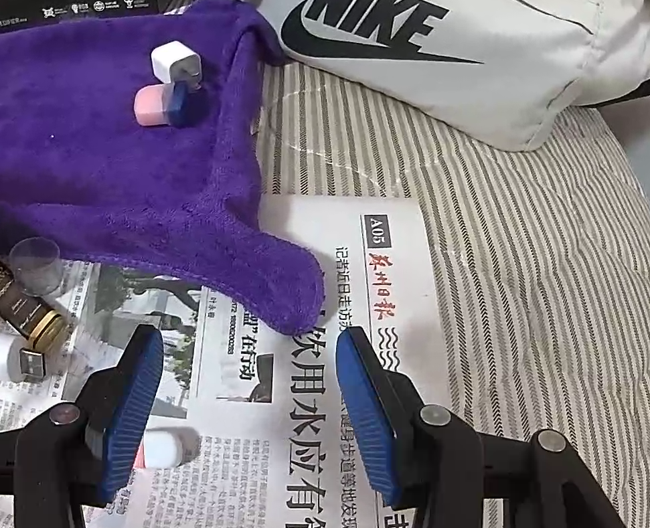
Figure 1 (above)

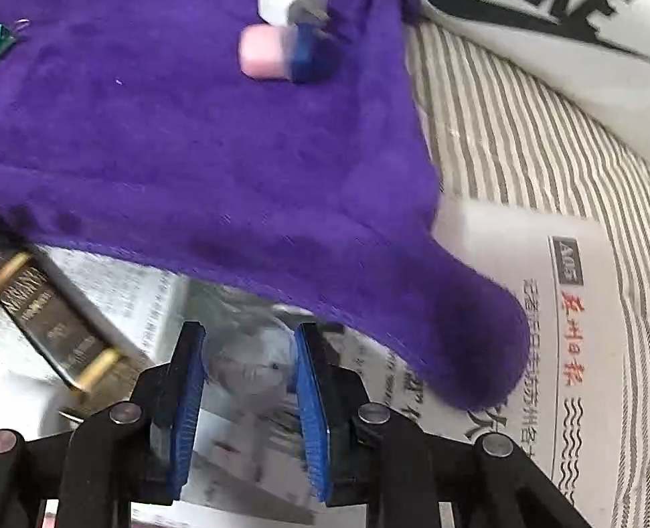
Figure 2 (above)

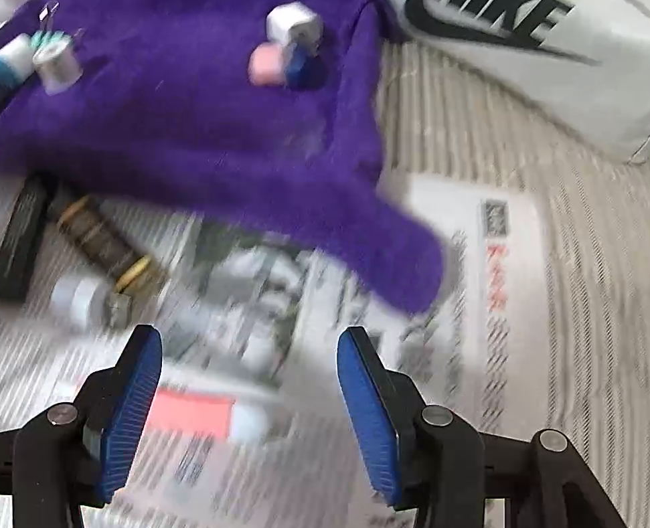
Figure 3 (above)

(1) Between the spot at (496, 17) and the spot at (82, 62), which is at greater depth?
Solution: the spot at (82, 62)
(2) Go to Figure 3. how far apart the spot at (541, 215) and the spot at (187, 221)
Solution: around 7.2 inches
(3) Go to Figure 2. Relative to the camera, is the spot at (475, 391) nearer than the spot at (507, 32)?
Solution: yep
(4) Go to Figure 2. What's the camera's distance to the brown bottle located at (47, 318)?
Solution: around 4.5 inches
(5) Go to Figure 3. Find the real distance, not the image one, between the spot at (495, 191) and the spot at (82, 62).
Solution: around 12.2 inches
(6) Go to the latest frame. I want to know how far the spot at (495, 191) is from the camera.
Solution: around 8.1 inches
